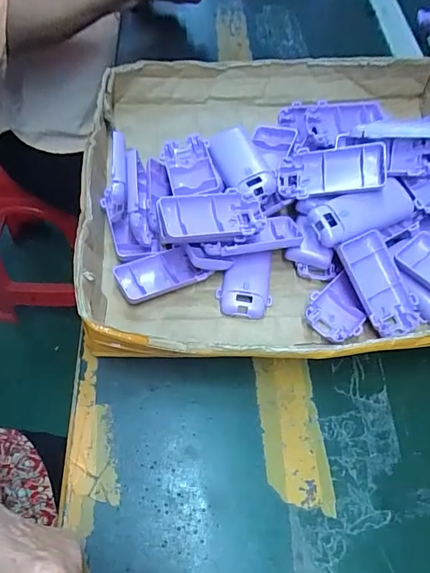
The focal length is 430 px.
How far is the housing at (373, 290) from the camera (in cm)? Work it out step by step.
Edge pixels: (356, 237), (401, 336)
Real size ≈ 9.4 cm
Size in the image = √((401 - 356)² + (336 - 237)²) = 109 px
Distance = focal length · real size / size in the image = 430 · 9.4 / 109 = 37.1 cm
